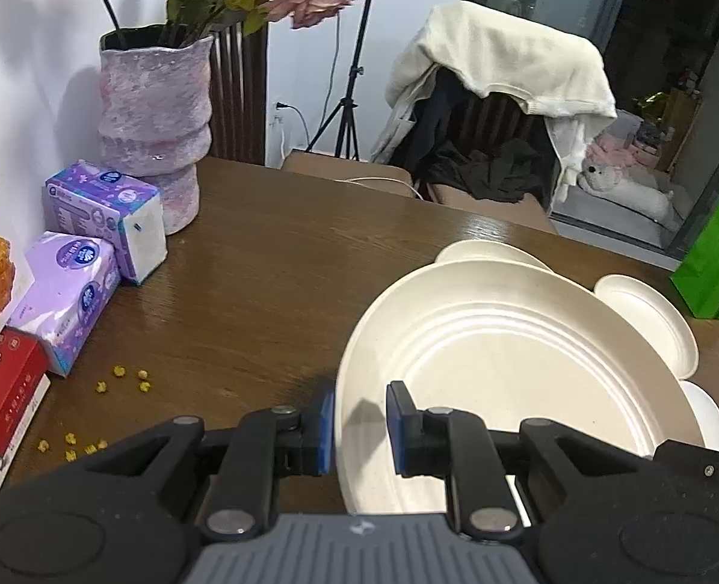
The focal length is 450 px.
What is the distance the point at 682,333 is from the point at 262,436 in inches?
27.87

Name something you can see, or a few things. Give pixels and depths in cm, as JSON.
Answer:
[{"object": "table", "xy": [259, 288], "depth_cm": 50.3}, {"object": "large cream plate", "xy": [511, 361], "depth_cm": 20.5}, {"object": "tissue packs", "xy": [96, 252], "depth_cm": 40.1}, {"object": "vase", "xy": [153, 120], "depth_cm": 41.0}]

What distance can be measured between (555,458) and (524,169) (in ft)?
4.64

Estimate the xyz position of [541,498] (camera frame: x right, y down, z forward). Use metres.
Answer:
(0.035, 0.041, 0.076)

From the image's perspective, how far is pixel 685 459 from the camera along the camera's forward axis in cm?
15.9

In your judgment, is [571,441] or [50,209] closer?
[571,441]

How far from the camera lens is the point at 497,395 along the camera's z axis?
19.3 centimetres

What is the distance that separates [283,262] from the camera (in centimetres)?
54.0

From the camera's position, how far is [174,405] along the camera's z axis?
0.38 meters

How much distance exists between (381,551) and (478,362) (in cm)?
15.3

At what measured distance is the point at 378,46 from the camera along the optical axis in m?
1.53

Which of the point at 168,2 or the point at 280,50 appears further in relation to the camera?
the point at 280,50

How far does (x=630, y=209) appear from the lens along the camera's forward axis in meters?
2.61

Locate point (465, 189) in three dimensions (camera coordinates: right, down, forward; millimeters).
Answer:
(310, -299, 1263)

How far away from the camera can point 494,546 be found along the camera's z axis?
5.5cm

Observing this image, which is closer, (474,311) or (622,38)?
(474,311)

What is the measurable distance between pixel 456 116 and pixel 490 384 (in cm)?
126.4

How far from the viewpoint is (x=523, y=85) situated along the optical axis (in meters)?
1.18
